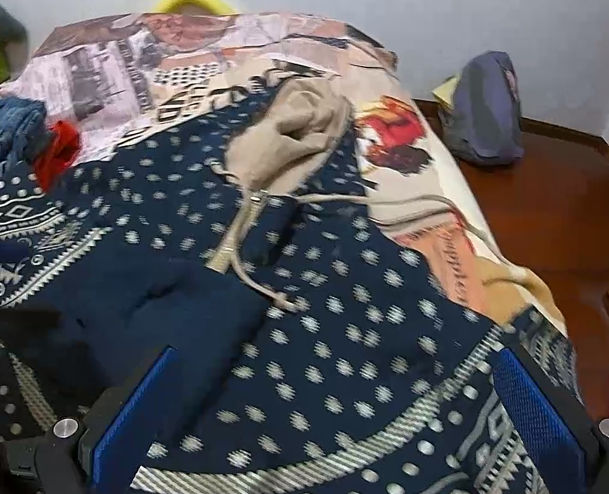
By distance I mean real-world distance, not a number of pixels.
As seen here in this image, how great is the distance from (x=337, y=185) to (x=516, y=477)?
313 millimetres

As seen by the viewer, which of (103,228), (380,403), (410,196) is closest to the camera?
(380,403)

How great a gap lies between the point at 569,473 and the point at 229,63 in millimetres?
658

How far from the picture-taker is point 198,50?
0.603 m

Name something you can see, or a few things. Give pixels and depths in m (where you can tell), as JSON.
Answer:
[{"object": "bed", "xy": [202, 47], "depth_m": 0.606}, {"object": "beige hood", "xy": [286, 137]}, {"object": "purple backpack", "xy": [485, 107], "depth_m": 1.200}, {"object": "large navy hoodie", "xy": [334, 347], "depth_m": 0.265}]

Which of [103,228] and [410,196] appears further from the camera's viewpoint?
[410,196]

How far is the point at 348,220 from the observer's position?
31.4cm

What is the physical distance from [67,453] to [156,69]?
67.0cm

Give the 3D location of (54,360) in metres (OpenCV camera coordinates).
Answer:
(-0.180, 0.080, 0.212)

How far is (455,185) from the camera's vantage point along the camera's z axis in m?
0.462

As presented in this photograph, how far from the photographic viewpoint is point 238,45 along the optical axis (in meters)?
0.604

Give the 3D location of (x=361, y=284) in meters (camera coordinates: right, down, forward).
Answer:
(0.042, 0.028, 0.275)

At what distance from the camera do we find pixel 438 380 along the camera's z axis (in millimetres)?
232

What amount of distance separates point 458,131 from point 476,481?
1329mm

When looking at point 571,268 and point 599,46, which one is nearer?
point 571,268

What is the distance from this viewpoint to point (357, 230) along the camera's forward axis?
0.300m

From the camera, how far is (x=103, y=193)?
1.056 ft

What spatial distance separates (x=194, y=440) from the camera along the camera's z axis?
194 mm
